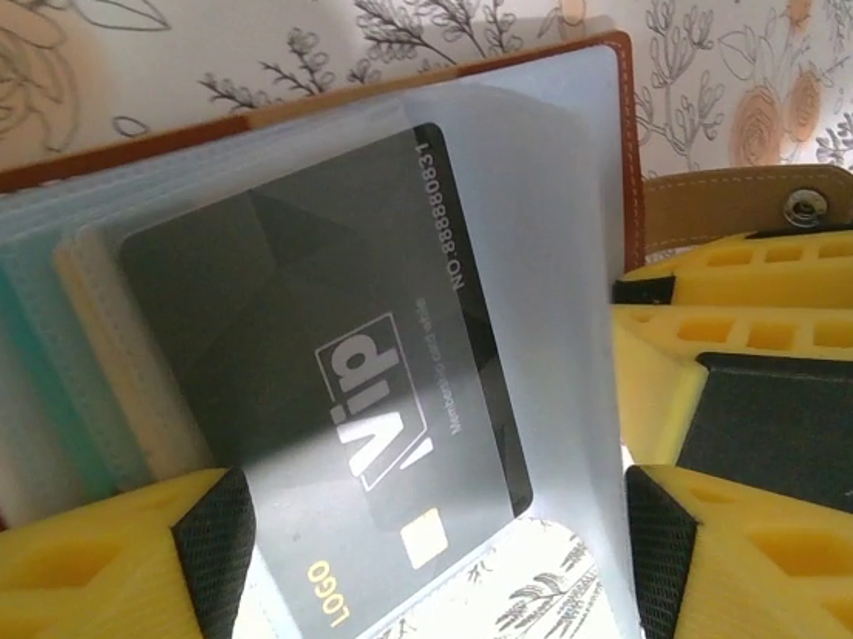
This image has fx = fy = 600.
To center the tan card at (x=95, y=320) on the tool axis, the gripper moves 1.7 inches to the left and 1.3 inches up.
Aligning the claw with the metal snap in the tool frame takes 3.9 inches to the right and 0.8 inches up.
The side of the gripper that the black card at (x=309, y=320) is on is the left.
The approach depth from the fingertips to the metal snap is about 3.1 inches.
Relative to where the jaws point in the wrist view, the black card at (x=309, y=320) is 0.9 inches up.
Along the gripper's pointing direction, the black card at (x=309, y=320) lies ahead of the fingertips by 0.5 inches.
